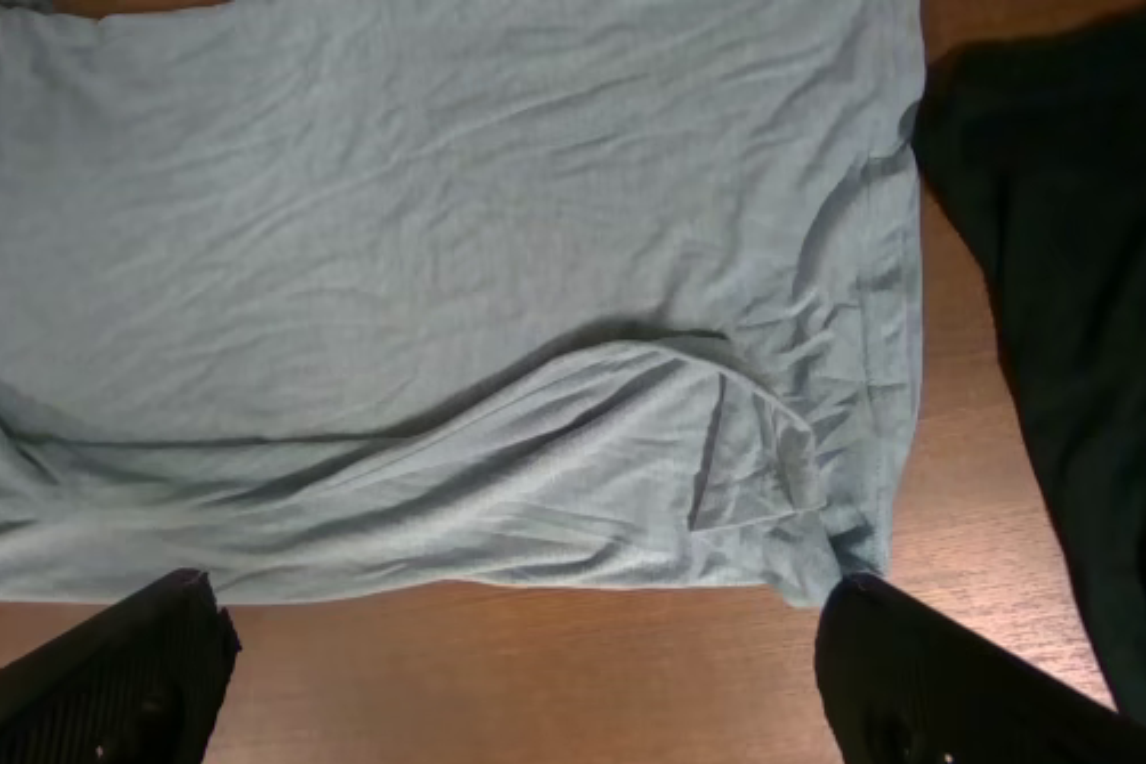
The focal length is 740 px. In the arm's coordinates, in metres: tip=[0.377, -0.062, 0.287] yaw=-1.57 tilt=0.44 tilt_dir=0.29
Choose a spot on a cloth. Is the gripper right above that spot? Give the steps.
Cloth: at (348, 297)
Where the gripper would land: (598, 468)
Gap right in the image ≈ -0.134 m
Gap up in the image ≈ 0.091 m
Image right, in the arm's axes = (cos(yaw), sin(yaw)) = (cos(-1.57), sin(-1.57)) = (0.001, -1.000)
Image up, in the arm's axes = (-sin(yaw), cos(yaw)) = (1.000, 0.001)
Move = gap right × image right + gap up × image up = -0.134 × (0.001, -1.000) + 0.091 × (1.000, 0.001) = (0.091, 0.134) m
New position = tip + move = (0.377, -0.062) + (0.091, 0.134) = (0.468, 0.072) m
Length of the move = √(0.091² + 0.134²) = 0.162 m
Lined up (within 0.02 m)? 0.162 ≥ 0.02, so no
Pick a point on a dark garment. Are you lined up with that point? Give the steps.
Dark garment: at (1087, 126)
Where the gripper would land: (598, 468)
Gap right in the image ≈ 0.220 m
Gap up in the image ≈ 0.161 m
Image right, in the arm's axes = (cos(yaw), sin(yaw)) = (cos(-1.57), sin(-1.57)) = (0.001, -1.000)
Image up, in the arm's axes = (-sin(yaw), cos(yaw)) = (1.000, 0.001)
Move = gap right × image right + gap up × image up = 0.220 × (0.001, -1.000) + 0.161 × (1.000, 0.001) = (0.161, -0.220) m
New position = tip + move = (0.377, -0.062) + (0.161, -0.220) = (0.538, -0.282) m
Length of the move = √(0.161² + (-0.220)²) = 0.273 m
Lined up (within 0.02 m)? 0.273 ≥ 0.02, so no
